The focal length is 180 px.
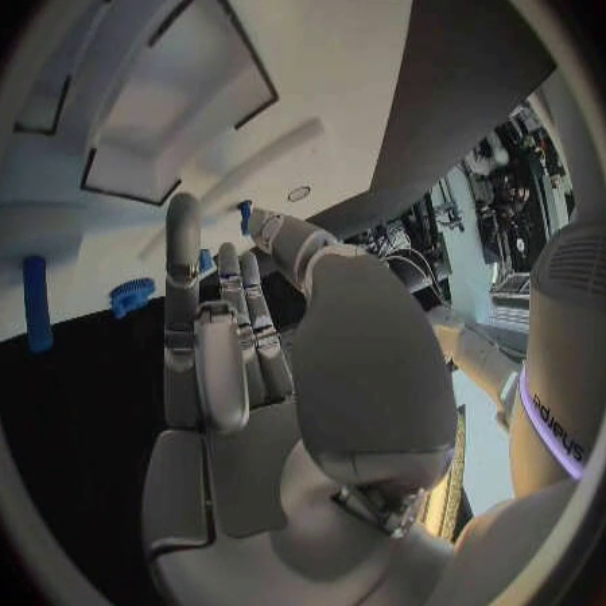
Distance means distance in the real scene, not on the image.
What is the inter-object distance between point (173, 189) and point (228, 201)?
5.8cm

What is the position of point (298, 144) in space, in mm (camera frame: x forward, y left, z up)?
(95, 3, 78)

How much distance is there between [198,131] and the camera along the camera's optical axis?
0.046 metres

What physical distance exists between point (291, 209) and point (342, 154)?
0.255 feet

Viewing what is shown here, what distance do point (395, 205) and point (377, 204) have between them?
105 millimetres

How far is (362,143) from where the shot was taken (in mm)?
118

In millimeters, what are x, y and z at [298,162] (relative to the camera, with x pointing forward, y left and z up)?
(112, 3, 79)

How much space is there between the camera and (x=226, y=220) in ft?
0.470

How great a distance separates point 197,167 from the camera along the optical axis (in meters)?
0.078

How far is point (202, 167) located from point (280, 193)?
73mm

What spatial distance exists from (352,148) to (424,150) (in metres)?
0.114

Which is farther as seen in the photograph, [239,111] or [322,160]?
[322,160]

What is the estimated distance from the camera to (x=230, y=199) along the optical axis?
4.62 inches

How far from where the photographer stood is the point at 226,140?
71 mm

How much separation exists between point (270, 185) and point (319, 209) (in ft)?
0.400

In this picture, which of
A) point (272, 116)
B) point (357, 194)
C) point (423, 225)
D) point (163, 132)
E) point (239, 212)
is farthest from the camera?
point (423, 225)

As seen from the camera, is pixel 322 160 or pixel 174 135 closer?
pixel 174 135

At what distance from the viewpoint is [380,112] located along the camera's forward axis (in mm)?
88

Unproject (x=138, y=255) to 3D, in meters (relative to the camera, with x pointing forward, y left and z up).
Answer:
(0.120, 0.148, 0.033)

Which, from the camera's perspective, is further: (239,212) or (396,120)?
(239,212)

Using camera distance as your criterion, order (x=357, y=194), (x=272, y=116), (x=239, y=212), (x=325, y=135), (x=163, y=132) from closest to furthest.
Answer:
(x=163, y=132) → (x=272, y=116) → (x=325, y=135) → (x=239, y=212) → (x=357, y=194)

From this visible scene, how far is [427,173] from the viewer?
22.6 centimetres

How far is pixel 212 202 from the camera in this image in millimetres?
109
